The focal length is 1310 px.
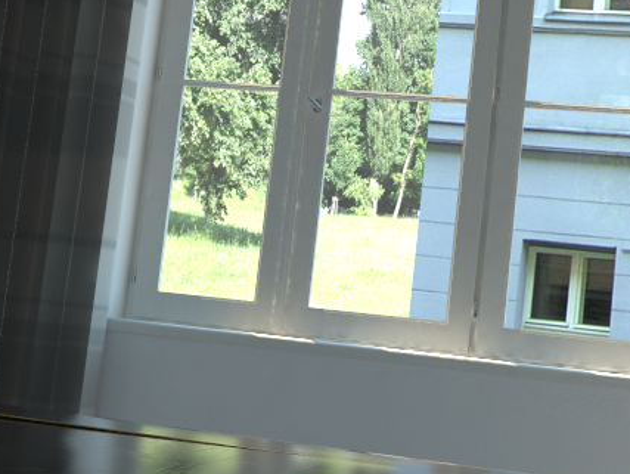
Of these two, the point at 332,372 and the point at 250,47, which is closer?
the point at 332,372

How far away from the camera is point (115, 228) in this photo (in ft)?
11.6

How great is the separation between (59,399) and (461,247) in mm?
1155

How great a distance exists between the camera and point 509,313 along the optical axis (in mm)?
3419

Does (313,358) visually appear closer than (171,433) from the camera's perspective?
No

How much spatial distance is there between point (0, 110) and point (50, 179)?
0.77 feet

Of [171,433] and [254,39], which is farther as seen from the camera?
[254,39]

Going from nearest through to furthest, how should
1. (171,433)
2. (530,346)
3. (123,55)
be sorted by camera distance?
(171,433) → (530,346) → (123,55)

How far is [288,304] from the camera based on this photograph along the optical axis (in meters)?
3.58

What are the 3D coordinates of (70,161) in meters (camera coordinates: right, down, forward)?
(-0.66, -0.20, 3.53)

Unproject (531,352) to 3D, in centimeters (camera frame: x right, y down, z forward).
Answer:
(56, 30, 339)

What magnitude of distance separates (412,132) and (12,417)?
2143 millimetres

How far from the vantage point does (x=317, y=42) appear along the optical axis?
11.9 ft

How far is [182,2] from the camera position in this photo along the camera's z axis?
147 inches

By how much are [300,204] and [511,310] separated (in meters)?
0.65

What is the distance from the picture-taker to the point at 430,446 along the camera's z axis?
3.34 meters

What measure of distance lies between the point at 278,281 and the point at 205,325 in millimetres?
249

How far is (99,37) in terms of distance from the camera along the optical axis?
11.7ft

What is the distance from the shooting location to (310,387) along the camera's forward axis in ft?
11.3

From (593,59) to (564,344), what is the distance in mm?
753

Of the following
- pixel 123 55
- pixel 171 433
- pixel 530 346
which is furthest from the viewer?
pixel 123 55

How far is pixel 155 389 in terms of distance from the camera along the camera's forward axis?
3.55m

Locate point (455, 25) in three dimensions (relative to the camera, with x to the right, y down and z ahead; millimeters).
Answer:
(382, -575, 3529)
